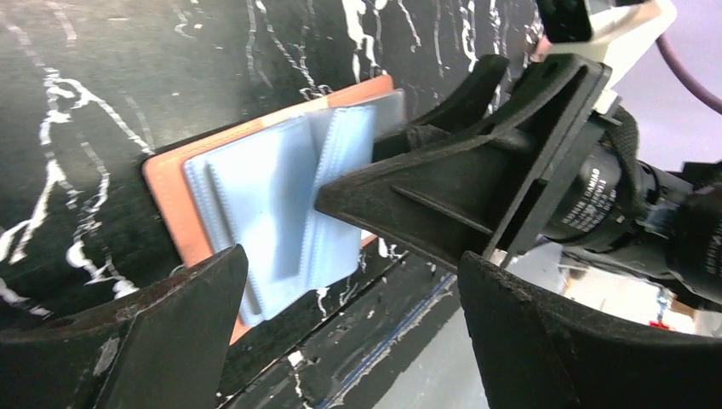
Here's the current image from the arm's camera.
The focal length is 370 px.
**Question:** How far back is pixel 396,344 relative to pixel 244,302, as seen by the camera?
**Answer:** 14.1 centimetres

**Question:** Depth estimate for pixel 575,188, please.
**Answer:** 17.0 centimetres

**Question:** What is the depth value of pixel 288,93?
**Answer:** 19.1 centimetres

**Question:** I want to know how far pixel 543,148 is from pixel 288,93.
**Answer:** 12.4 centimetres

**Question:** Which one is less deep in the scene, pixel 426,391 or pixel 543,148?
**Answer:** pixel 543,148

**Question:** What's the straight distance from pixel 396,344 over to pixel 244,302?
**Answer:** 18.5 centimetres

